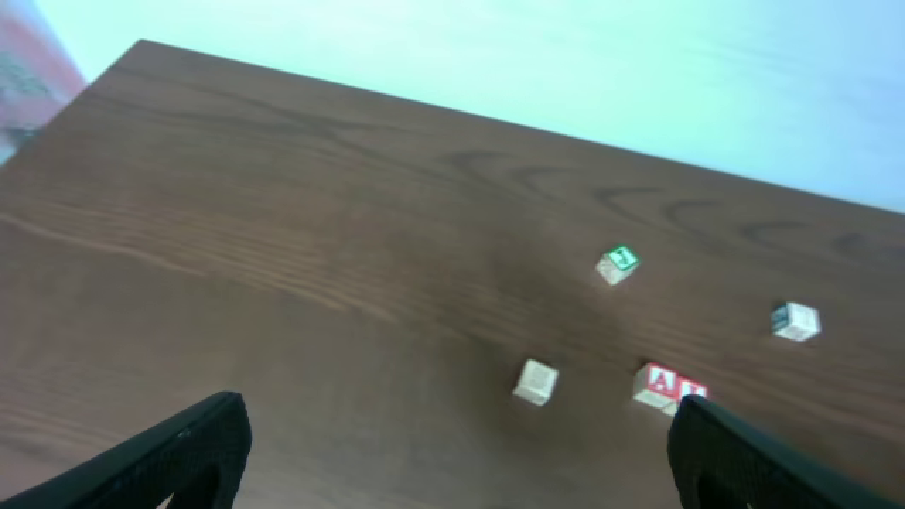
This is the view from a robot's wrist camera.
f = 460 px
Quick one: lateral offset from the jaws to the block at (535, 383)? Answer: Right: 7.5 cm
Would a 10 cm advance of the TCP along its approach vector fall short of the block at (535, 383)? Answer: Yes
